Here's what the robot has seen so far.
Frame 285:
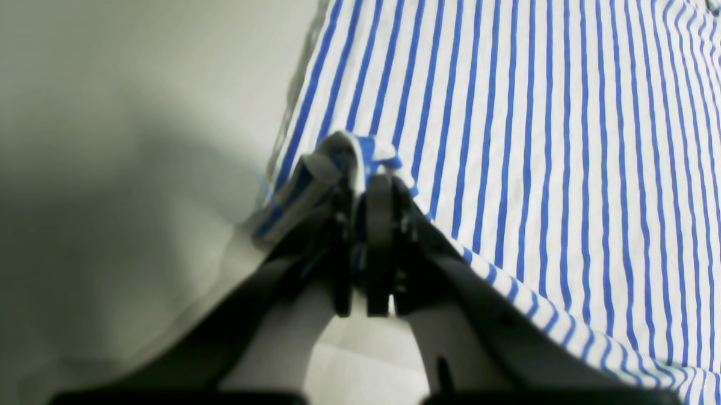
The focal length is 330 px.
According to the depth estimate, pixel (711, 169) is 0.280 m from the camera.
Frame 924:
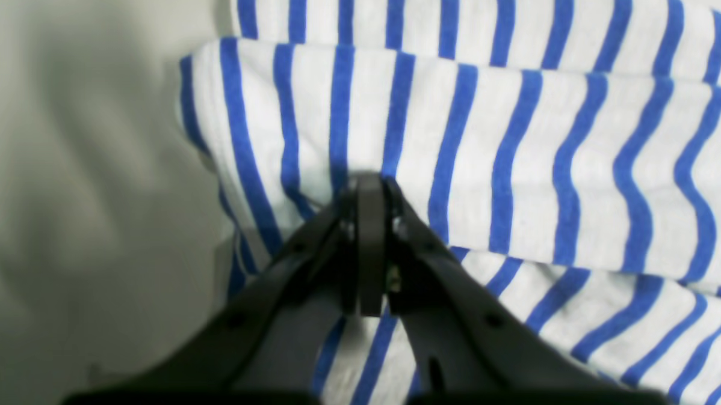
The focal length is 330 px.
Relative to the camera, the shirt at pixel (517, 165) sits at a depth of 0.136 m.
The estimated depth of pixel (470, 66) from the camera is 0.131 m.
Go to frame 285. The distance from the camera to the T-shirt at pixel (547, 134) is 0.254 m.
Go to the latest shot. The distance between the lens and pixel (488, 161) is 0.133 m.
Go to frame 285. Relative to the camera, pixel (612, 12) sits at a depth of 0.302 m.
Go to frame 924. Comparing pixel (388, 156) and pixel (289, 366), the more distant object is pixel (388, 156).
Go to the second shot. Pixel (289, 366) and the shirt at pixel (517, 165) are 0.116 m apart.
